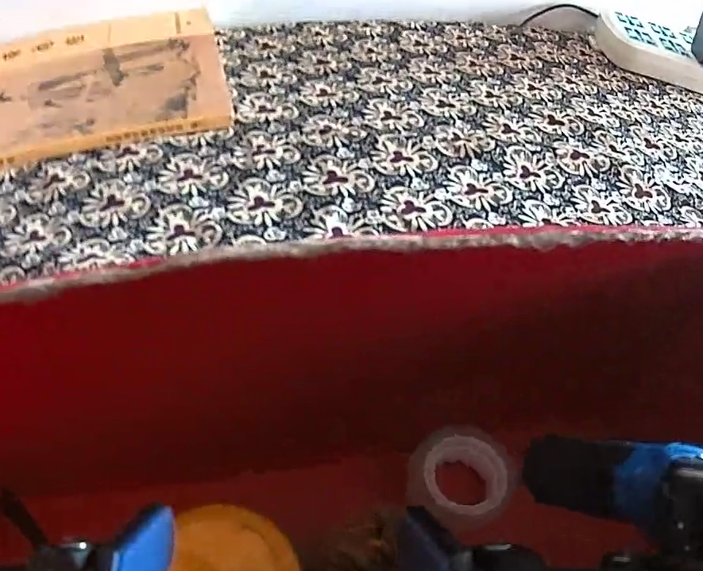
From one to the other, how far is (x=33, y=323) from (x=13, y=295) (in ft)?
0.035

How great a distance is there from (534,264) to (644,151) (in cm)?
34.2

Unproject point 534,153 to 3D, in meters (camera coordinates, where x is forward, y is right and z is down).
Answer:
(0.394, 0.127, -0.094)

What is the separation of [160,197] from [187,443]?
0.183 meters

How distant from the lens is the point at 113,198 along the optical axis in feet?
1.090

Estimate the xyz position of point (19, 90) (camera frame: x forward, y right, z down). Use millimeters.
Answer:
(389, -249, -161)

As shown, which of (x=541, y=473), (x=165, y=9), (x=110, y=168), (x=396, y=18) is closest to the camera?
(x=541, y=473)

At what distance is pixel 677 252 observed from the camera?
6.72 inches

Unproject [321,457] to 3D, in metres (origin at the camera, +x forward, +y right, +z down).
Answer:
(0.229, -0.012, 0.068)

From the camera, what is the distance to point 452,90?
0.444 metres

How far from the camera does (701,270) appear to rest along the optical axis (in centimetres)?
18.0

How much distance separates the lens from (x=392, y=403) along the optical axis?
208 mm

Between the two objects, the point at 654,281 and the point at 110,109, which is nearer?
the point at 654,281

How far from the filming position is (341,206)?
0.343 metres

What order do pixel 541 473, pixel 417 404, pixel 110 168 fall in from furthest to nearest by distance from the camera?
1. pixel 110 168
2. pixel 417 404
3. pixel 541 473

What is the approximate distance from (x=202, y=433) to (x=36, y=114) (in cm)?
30.3

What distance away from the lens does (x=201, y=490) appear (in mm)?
220

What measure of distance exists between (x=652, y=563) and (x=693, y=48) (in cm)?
60.5

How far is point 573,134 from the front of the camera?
1.403 ft

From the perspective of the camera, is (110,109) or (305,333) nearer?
(305,333)

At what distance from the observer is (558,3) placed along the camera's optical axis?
0.548 m

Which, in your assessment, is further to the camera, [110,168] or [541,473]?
[110,168]

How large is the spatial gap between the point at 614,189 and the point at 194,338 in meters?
0.338
